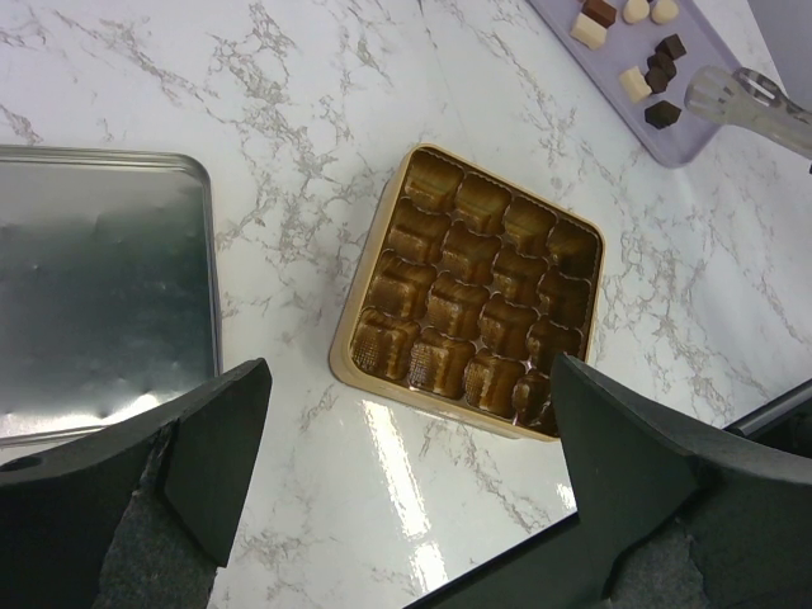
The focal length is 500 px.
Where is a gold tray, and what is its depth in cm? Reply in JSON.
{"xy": [477, 275], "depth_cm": 38.5}
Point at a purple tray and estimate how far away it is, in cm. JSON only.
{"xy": [629, 45], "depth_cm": 55.7}
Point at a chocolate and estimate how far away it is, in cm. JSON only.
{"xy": [661, 114], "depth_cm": 52.3}
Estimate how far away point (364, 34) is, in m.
0.44
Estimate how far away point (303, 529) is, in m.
0.34
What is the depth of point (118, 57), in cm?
35.7
